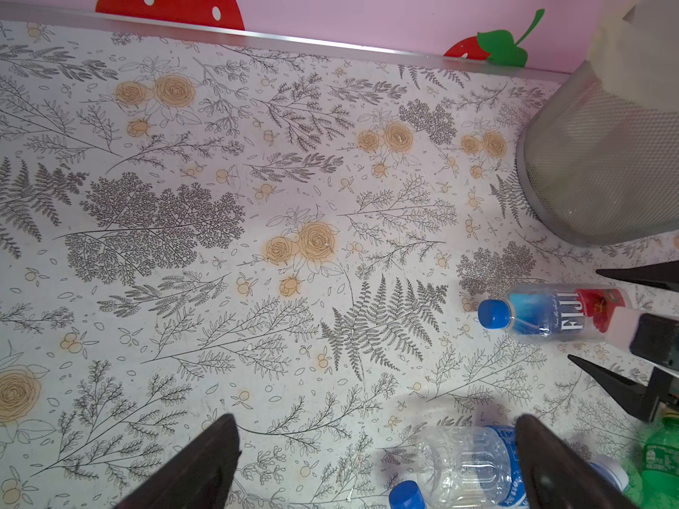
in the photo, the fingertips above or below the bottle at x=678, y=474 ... above
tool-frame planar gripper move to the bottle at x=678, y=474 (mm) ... right: 336, down: 254
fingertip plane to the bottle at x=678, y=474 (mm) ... 124
